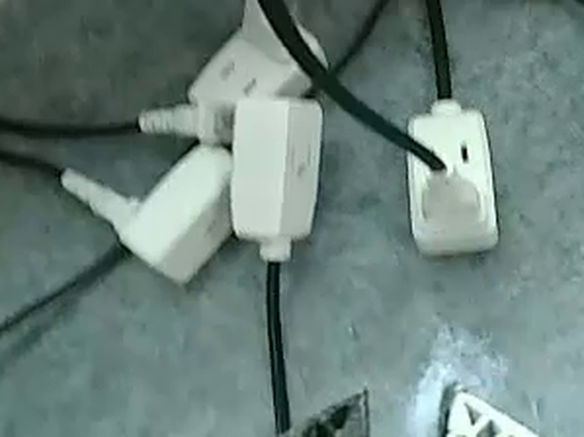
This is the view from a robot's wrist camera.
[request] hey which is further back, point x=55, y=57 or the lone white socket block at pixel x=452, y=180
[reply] Point x=55, y=57.
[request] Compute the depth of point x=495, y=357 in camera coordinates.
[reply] About 30.3 centimetres.
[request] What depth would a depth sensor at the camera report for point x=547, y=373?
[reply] About 29.6 centimetres.
